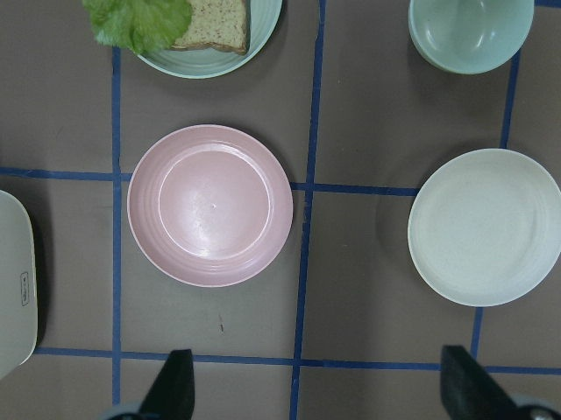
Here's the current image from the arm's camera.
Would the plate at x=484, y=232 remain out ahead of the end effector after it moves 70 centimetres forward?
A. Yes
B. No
B. No
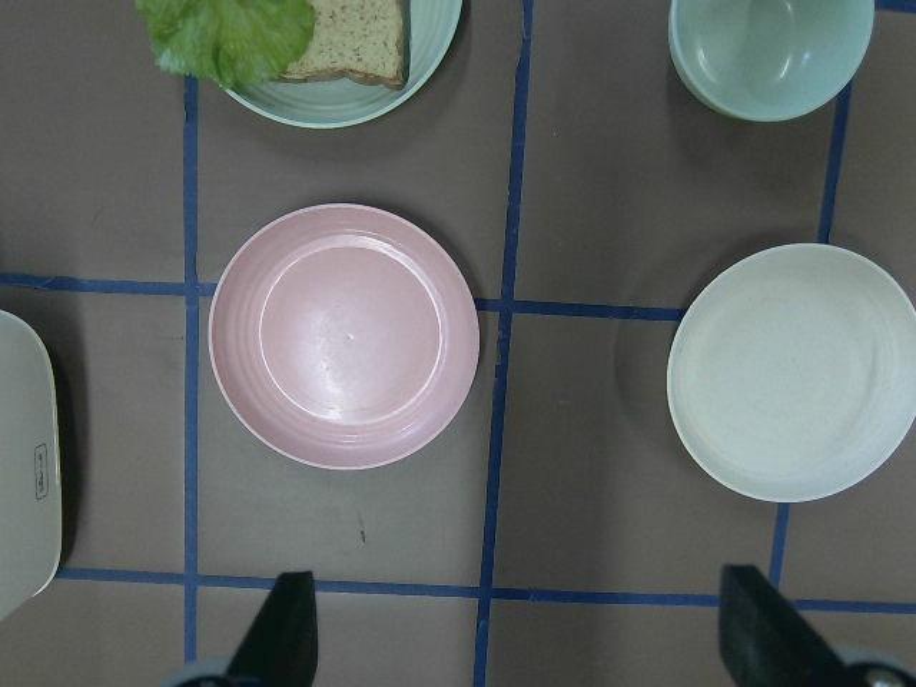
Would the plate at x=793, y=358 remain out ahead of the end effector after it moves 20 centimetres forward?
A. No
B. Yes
B. Yes
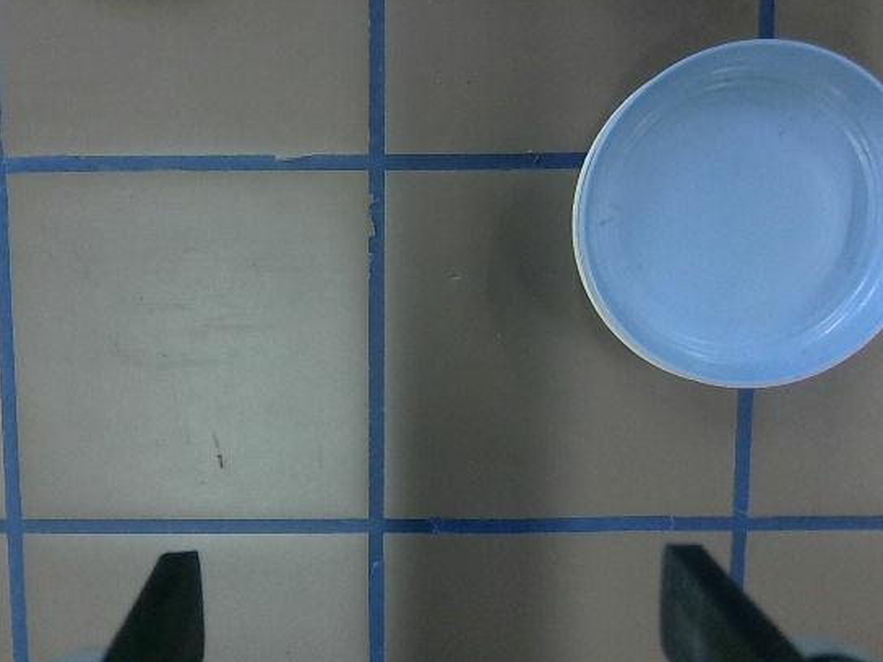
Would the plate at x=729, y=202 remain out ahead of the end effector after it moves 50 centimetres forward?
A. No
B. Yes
A. No
